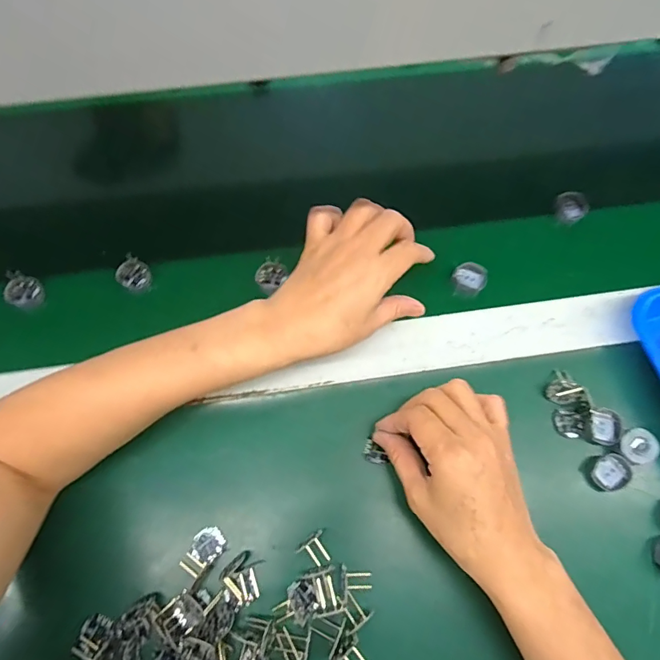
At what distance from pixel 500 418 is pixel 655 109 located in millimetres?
1236

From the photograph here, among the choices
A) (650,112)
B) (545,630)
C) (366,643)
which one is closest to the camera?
(545,630)

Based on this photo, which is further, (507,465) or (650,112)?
(650,112)

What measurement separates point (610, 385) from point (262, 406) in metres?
0.291

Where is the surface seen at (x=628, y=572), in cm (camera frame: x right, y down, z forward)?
(22.3, 18.2, 33.5)

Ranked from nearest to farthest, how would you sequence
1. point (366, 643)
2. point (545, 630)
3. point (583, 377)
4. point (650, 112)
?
1. point (545, 630)
2. point (366, 643)
3. point (583, 377)
4. point (650, 112)

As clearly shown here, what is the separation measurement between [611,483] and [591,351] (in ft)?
0.358

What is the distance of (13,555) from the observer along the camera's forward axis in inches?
10.95

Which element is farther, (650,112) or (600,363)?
(650,112)

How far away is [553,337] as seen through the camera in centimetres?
39.4

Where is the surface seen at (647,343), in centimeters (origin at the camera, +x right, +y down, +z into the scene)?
(26.0, 1.1, 36.7)

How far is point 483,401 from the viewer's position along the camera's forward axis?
0.337 m

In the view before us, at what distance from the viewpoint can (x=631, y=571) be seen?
335mm

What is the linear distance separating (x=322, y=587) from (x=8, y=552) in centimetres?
20.3

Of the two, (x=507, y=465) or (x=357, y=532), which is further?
(x=357, y=532)

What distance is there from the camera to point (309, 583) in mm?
324

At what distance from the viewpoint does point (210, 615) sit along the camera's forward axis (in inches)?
12.39

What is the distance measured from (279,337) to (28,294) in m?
0.261

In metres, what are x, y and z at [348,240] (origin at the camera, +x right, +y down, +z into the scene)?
(0.014, -0.067, 0.337)

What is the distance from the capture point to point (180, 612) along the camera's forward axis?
317 mm

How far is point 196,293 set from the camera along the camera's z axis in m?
0.437

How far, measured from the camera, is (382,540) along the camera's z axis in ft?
1.096

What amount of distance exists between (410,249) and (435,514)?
191mm
